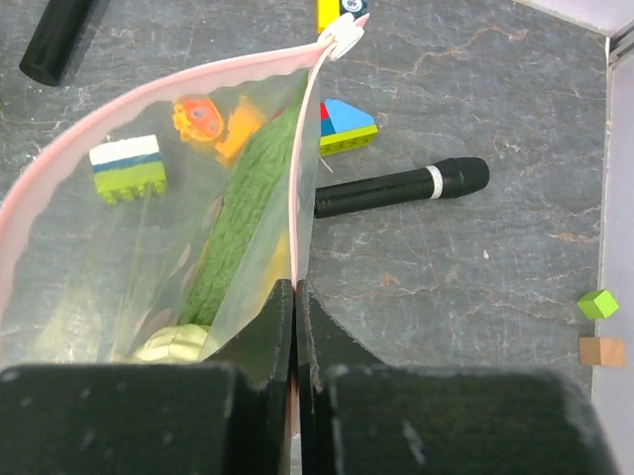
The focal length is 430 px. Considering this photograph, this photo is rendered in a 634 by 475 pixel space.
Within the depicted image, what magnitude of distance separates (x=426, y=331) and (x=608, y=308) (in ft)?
0.698

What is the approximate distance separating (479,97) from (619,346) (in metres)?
0.330

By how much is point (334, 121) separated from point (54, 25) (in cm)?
30.0

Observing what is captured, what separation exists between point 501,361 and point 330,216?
0.246m

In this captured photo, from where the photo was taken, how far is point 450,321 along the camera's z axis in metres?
0.470

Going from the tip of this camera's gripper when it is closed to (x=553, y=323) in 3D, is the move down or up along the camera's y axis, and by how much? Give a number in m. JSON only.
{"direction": "down", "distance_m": 0.081}

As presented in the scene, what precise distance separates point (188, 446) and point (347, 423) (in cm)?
1.2

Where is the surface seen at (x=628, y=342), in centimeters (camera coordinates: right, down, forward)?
(35.9, 12.2, 50.4)

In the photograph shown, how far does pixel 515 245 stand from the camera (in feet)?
1.674

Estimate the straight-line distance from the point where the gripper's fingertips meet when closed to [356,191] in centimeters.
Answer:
31.1

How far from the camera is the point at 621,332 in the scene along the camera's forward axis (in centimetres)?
51.2

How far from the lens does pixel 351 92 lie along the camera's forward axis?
20.10 inches

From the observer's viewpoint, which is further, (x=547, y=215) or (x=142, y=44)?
(x=547, y=215)

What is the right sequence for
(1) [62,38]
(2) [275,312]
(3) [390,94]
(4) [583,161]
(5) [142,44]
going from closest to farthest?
(2) [275,312], (1) [62,38], (5) [142,44], (3) [390,94], (4) [583,161]

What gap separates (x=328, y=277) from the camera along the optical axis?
452mm

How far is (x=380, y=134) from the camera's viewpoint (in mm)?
506

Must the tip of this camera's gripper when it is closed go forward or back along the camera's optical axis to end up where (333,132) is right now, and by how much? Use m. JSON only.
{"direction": "forward", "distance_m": 0.308}

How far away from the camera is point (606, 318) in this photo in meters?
0.515

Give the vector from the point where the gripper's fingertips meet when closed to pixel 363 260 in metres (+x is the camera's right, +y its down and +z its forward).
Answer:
(0.057, 0.008, 0.315)

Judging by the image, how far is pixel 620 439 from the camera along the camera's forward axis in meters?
0.476

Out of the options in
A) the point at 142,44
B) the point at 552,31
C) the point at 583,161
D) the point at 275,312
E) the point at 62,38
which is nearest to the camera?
the point at 275,312

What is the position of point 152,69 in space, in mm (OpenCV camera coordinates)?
(-182, -185, 463)

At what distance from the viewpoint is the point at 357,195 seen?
0.449m

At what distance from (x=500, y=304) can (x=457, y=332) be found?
0.064 m

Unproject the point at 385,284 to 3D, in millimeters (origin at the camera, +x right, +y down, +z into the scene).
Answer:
(73, 51, 464)

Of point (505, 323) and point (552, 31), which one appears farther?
point (552, 31)

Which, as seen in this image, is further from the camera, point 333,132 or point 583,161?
point 583,161
